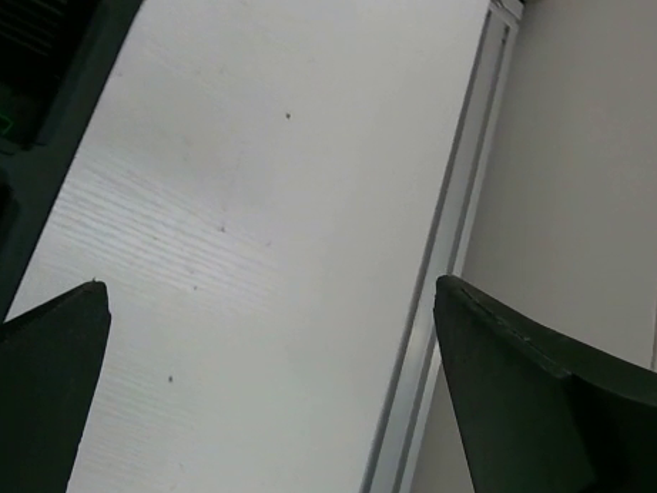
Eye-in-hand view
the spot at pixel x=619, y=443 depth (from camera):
2.7 inches
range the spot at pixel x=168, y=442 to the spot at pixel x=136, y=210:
5.9 inches
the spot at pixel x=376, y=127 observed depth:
18.8 inches
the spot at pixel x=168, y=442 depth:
14.1 inches
